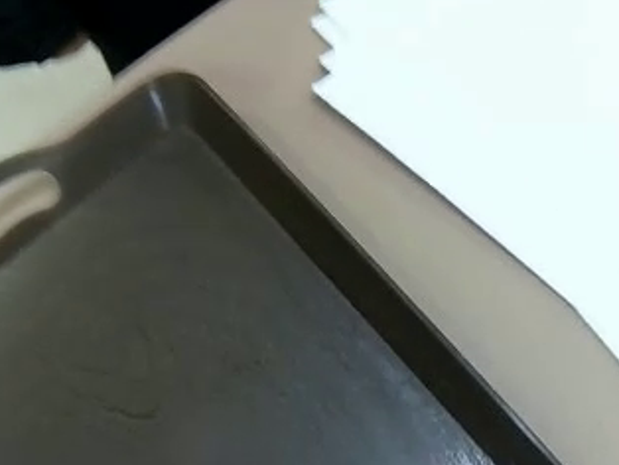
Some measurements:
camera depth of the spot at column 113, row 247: 0.382 metres
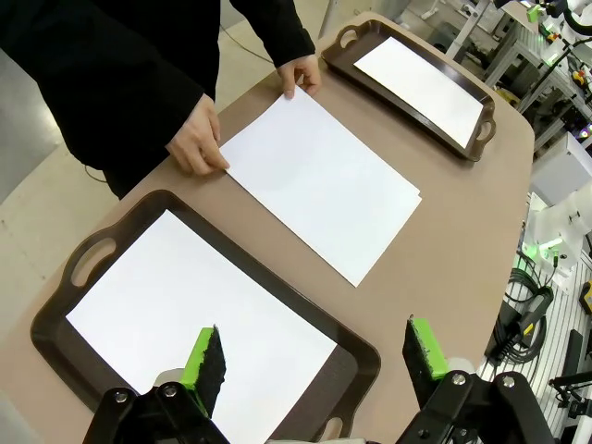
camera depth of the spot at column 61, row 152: 1.367 metres
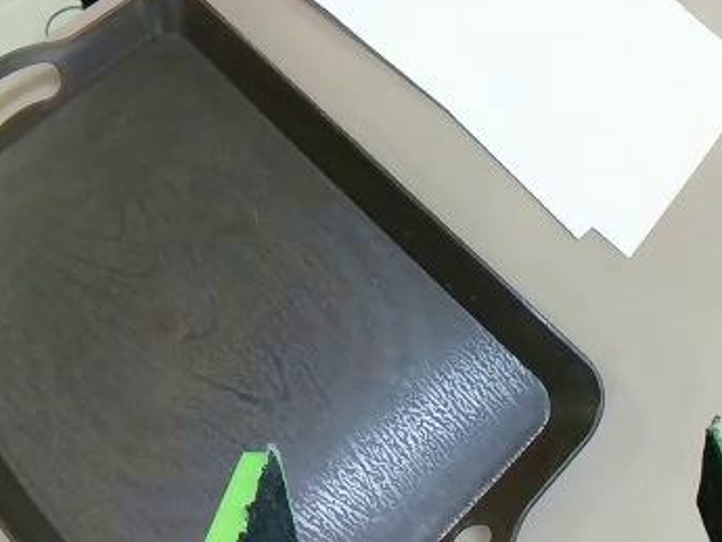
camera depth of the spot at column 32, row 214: 0.424 metres
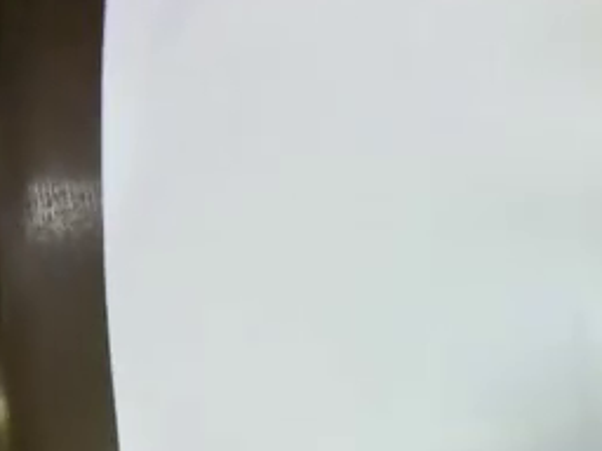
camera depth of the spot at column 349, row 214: 0.200 metres
